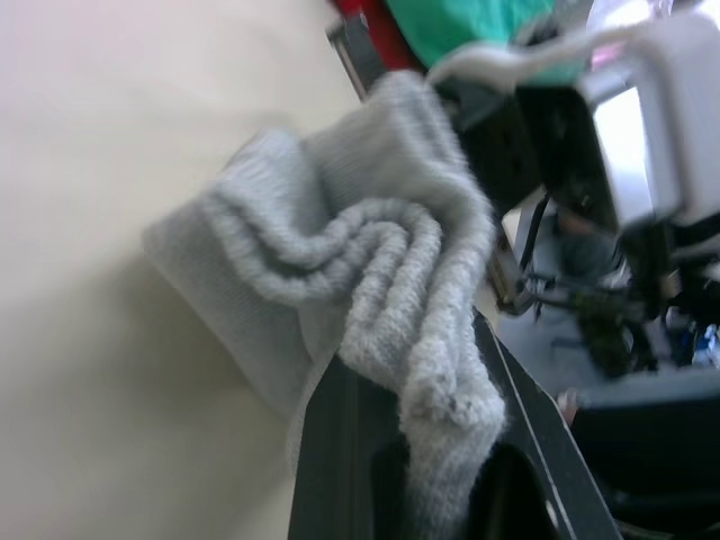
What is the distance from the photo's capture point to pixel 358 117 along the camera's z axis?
3.52 inches

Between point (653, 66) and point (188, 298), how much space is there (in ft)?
0.363

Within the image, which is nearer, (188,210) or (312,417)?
(312,417)

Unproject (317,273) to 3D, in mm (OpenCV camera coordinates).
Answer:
(-7, 1, 77)

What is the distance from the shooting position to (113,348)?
107 millimetres

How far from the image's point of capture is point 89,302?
10.6 centimetres

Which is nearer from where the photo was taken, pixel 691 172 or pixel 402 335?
pixel 402 335

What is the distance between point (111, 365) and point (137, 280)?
22mm

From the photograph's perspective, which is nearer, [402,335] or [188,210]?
[402,335]

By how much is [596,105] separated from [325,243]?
6.6cm

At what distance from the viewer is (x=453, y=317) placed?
0.200ft

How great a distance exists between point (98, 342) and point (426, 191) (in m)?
0.085

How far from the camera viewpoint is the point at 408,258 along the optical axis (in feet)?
0.228

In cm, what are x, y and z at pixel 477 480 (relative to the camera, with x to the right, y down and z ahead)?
(1.5, 2.7, 5.6)

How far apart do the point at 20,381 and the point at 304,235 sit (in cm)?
7.2

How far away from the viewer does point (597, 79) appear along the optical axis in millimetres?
93

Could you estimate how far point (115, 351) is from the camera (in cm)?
10.7

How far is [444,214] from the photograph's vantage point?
0.076 meters

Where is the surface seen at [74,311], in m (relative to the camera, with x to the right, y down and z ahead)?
(-0.067, 0.010, 0.104)

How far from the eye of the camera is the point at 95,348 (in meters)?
0.105
